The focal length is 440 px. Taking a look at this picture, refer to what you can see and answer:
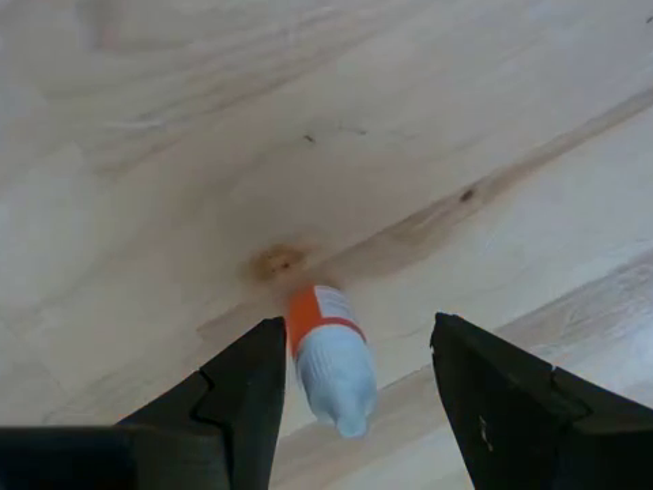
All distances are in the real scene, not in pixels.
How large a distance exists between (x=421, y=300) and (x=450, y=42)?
0.07m

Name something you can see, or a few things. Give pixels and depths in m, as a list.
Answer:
- small bottle (329,366): 0.092 m

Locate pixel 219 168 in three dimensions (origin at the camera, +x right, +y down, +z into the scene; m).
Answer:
(-0.026, -0.019, 0.108)

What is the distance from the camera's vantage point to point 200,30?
9.8 centimetres

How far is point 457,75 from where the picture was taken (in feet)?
0.36

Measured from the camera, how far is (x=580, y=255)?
131mm

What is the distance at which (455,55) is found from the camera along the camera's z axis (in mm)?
108

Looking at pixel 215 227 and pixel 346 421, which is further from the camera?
pixel 215 227

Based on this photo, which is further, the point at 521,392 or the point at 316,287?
the point at 316,287

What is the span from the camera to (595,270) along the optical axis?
0.13 meters

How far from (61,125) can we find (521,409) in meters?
0.11

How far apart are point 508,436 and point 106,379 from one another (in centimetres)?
10.5

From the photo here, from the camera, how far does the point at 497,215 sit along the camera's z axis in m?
0.12

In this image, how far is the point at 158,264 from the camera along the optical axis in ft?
0.37

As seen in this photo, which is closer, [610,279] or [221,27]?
[221,27]

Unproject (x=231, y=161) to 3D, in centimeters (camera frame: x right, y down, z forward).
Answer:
(-2.3, -2.1, 10.8)

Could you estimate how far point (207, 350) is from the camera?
124mm

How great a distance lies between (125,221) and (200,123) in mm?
31
